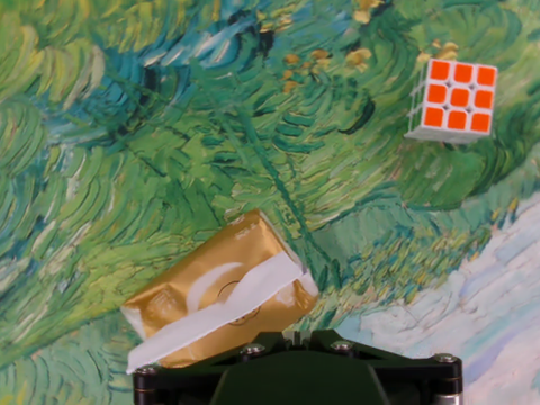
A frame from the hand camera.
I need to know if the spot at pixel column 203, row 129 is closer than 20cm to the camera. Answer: No.
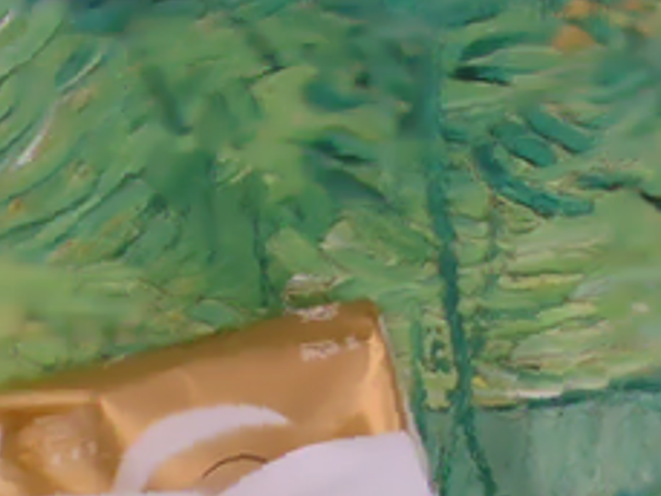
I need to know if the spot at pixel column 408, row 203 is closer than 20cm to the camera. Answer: No.
